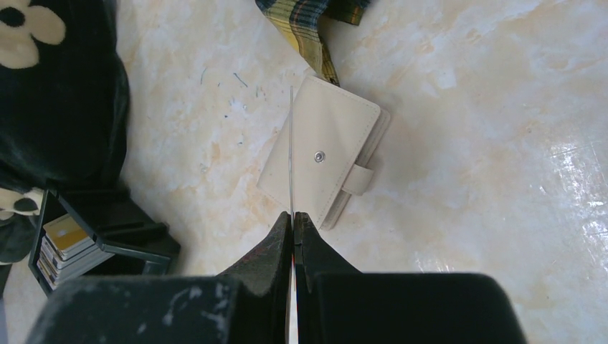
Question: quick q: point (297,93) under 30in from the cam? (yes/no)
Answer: yes

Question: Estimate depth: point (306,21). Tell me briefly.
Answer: The distance from the camera to point (306,21) is 7.9in.

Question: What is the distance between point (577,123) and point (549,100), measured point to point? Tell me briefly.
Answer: The estimated distance from point (549,100) to point (577,123) is 0.8in.

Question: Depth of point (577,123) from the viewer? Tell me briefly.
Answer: The distance from the camera to point (577,123) is 6.8in.

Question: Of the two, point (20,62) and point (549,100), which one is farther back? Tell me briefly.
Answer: Ranking point (20,62) and point (549,100) by depth, the farther comes out as point (20,62).

